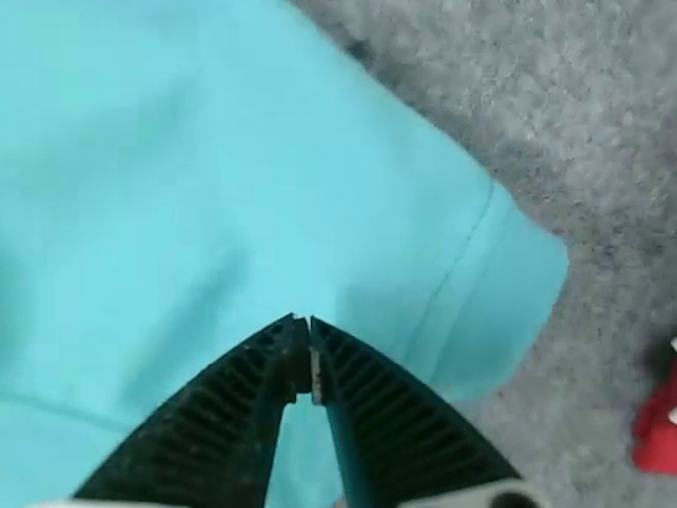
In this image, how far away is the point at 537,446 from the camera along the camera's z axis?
18.8 centimetres

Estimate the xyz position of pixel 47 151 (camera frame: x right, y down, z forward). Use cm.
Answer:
(-7.3, -2.6, 14.3)

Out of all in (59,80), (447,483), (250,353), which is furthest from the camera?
(59,80)

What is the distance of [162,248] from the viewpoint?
5.94 inches

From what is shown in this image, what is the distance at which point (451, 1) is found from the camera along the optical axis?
0.14 m

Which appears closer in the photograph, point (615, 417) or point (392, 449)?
point (392, 449)

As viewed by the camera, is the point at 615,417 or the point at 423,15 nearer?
the point at 423,15

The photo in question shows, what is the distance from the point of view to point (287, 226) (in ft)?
0.49

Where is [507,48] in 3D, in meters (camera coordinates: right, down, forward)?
(0.044, -0.053, 0.145)

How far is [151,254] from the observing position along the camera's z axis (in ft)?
0.50

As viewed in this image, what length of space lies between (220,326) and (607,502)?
153mm

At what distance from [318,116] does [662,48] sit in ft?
0.30

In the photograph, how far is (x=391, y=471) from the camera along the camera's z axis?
0.09 metres

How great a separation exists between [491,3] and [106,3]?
9.4 cm

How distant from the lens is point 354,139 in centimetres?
14.3

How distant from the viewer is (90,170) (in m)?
0.14

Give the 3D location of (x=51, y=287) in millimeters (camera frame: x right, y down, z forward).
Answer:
(-78, 9, 153)

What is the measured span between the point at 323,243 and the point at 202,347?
0.04m

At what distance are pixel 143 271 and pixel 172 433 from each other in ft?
0.22

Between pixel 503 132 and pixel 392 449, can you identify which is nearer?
pixel 392 449

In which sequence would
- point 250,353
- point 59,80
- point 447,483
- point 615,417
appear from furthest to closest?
point 615,417 > point 59,80 > point 250,353 > point 447,483

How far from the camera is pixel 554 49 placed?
146 millimetres

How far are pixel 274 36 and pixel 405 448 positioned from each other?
100 mm
